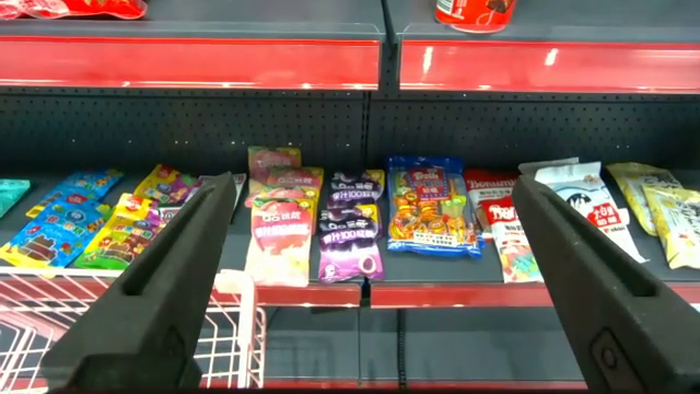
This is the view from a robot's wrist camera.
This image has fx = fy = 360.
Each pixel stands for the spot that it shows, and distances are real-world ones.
[INFO] spatial distance point [488, 147] to point [516, 331]: 52.8 centimetres.
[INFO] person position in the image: Not in frame.
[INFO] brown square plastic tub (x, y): Not in view.
[INFO] the flat sweet packets seen at [350, 219] distance from viewpoint: 66.7 centimetres.
